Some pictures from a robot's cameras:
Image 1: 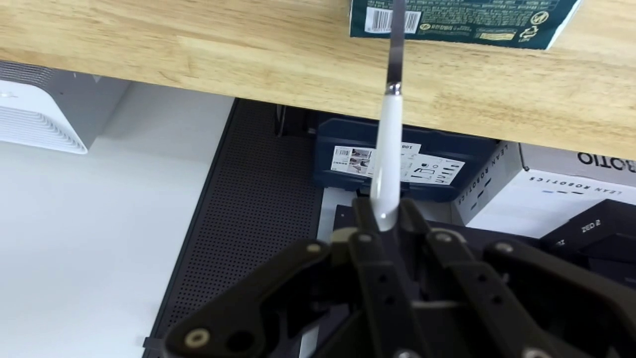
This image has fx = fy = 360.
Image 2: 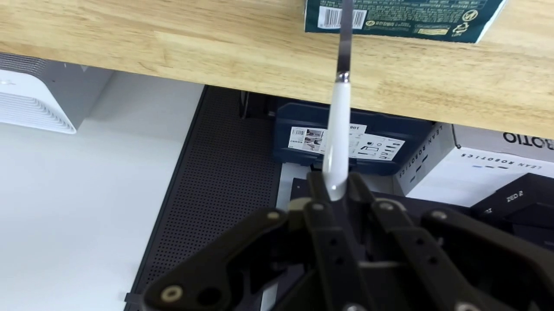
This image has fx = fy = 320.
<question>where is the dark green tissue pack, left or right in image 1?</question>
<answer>right</answer>
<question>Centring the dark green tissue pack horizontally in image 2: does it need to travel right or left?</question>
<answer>left</answer>
